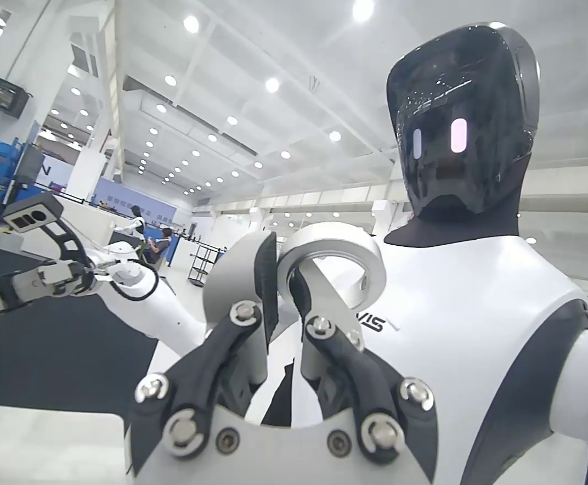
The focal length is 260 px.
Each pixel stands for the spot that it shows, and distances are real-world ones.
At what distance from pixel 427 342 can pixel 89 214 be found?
1251 millimetres

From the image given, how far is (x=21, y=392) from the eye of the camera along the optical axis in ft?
2.76

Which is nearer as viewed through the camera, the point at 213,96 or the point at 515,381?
the point at 515,381

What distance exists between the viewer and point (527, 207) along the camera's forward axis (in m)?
4.94

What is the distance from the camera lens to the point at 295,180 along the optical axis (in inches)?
304.34

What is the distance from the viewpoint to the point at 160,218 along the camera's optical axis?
7.09m

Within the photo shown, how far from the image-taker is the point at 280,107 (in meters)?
5.45

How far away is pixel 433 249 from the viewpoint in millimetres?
299

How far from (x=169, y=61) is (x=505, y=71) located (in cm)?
651.4

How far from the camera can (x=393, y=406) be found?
6.4cm

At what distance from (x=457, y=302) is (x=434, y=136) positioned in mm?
209

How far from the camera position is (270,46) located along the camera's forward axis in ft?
13.99

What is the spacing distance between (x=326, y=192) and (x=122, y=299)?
24.340 feet

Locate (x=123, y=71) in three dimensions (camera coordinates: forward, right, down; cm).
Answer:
(567.8, -383.6, -386.9)

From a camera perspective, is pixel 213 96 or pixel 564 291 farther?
pixel 213 96

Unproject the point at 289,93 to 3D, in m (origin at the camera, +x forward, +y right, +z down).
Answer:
(5.023, -0.079, -2.800)

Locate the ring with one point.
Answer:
(339, 246)

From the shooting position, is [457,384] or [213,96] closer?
[457,384]
